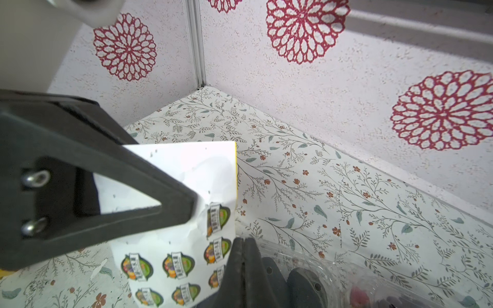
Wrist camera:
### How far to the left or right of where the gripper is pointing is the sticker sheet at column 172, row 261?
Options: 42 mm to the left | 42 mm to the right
42 mm to the left

